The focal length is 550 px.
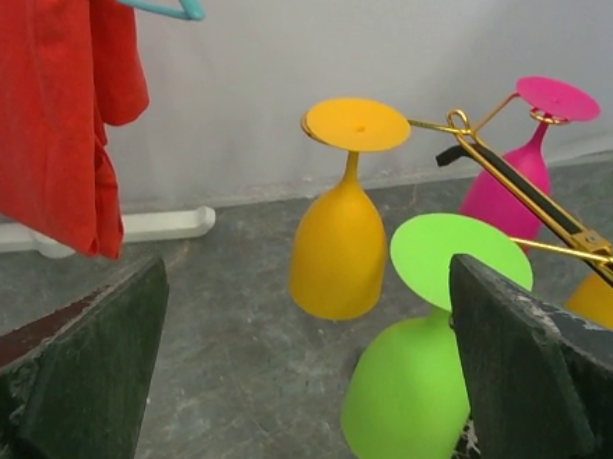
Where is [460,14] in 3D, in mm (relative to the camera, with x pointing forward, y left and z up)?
(647, -188, 263)

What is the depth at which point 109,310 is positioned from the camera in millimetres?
107

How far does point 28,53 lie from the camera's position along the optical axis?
0.34 meters

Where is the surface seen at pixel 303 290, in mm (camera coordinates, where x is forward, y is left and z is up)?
(463, 2, -51)

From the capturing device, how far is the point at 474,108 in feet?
2.50

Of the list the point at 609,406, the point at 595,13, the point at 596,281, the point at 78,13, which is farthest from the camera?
the point at 595,13

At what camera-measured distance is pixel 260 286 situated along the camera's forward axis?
2.117 ft

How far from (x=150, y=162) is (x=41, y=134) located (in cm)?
30.5

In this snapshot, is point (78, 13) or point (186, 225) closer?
point (78, 13)

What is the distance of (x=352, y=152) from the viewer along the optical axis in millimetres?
398

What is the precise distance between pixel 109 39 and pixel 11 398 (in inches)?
12.79

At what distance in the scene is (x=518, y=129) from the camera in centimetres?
82.4

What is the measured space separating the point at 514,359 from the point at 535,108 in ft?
1.35

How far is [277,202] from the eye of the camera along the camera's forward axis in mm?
754

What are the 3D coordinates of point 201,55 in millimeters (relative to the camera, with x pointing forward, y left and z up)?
(596, 116, 194)

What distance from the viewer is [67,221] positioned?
1.328 ft

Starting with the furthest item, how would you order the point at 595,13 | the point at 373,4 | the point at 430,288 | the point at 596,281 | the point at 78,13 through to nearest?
1. the point at 595,13
2. the point at 373,4
3. the point at 596,281
4. the point at 78,13
5. the point at 430,288

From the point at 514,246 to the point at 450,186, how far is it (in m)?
0.53

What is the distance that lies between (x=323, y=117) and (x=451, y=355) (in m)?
0.18

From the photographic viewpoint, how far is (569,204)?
0.80 meters

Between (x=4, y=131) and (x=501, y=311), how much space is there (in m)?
0.39

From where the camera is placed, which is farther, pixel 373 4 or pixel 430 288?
pixel 373 4

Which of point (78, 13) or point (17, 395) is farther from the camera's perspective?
point (78, 13)
